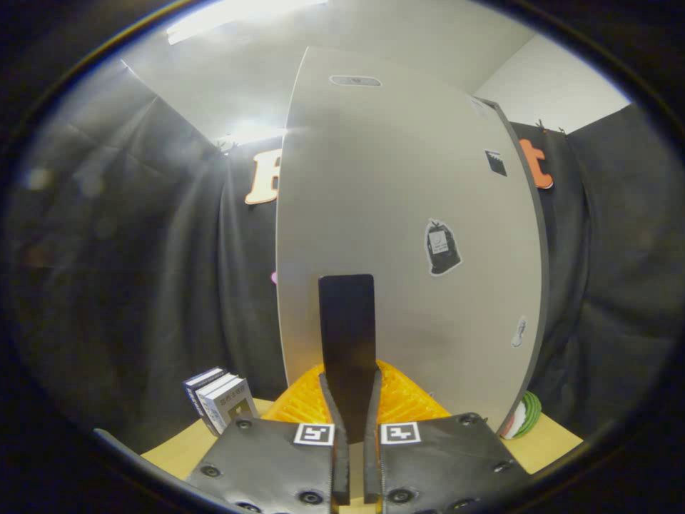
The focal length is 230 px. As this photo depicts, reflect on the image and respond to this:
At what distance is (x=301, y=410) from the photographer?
0.268 ft

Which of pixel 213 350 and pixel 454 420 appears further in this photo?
pixel 213 350

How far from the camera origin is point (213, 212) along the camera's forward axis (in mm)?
859

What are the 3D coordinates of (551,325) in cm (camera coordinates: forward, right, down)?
(64.1, 87.4, 31.9)

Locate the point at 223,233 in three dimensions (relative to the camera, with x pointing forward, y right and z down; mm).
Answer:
(854, -479, -114)

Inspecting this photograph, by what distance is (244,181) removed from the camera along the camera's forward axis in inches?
36.56

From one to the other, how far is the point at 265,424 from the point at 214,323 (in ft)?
2.714

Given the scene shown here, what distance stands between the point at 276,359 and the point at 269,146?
1055 millimetres

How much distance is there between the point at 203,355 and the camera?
62.7cm

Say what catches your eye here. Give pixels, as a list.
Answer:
- wooden tabletop (180, 450)
- flat black handle (347, 321)
- shoe cabinet door (408, 214)

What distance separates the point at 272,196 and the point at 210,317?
0.571 meters

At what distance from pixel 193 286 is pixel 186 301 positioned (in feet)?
0.229

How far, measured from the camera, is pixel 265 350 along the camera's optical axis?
742mm

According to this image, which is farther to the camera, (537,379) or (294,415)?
(537,379)

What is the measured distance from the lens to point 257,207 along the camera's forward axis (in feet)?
2.870

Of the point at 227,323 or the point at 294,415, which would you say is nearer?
the point at 294,415

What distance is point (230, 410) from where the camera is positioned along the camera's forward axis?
37.0 cm

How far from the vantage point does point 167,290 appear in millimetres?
579
